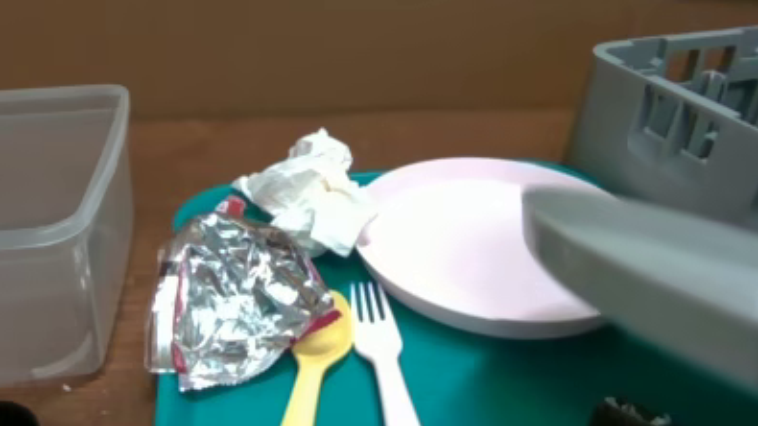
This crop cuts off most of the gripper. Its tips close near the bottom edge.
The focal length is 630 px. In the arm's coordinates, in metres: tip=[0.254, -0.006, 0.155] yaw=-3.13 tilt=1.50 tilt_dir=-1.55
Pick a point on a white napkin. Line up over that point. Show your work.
White napkin: pixel (317, 204)
Spot straight below the gripper: below the image
Gap right in the image ≈ 0.012 m
Gap up in the image ≈ 0.255 m
Image right, in the arm's axes = (cos(yaw), sin(yaw)) = (cos(-3.13), sin(-3.13)) = (-1.000, -0.012)
Image up, in the arm's axes = (-sin(yaw), cos(yaw)) = (0.012, -1.000)
Move = gap right × image right + gap up × image up = 0.012 × (-1.000, -0.012) + 0.255 × (0.012, -1.000) = (-0.009, -0.255) m
Target = tip + move = (0.254, -0.006) + (-0.009, -0.255) = (0.245, -0.261) m
Distance to move = √((-0.009)² + (-0.255)²) = 0.255 m
Lined up already (within 0.02 m)? 0.255 ≥ 0.02, so no
